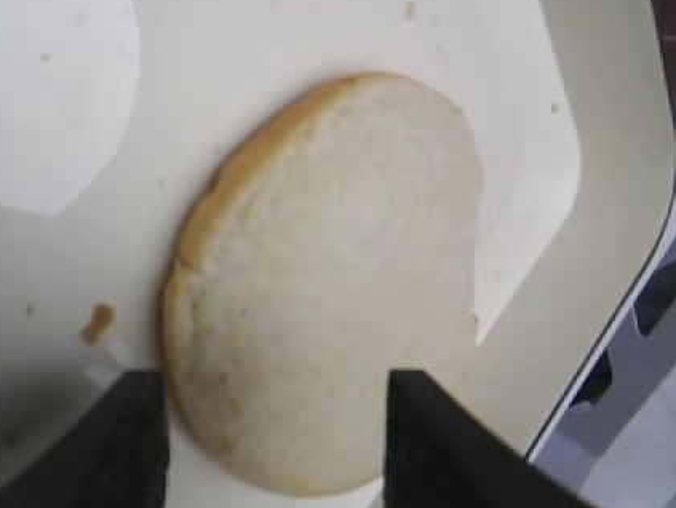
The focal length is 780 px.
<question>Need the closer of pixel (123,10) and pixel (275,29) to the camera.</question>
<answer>Pixel (123,10), it seems.</answer>
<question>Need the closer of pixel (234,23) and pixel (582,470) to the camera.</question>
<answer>Pixel (234,23), it seems.</answer>
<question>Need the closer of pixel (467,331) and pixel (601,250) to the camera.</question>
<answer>Pixel (467,331), it seems.</answer>
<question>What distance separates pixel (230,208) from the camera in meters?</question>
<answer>The camera is 0.136 metres from pixel (230,208).</answer>
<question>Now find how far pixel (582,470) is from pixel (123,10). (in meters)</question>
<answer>Approximately 0.430 metres.</answer>
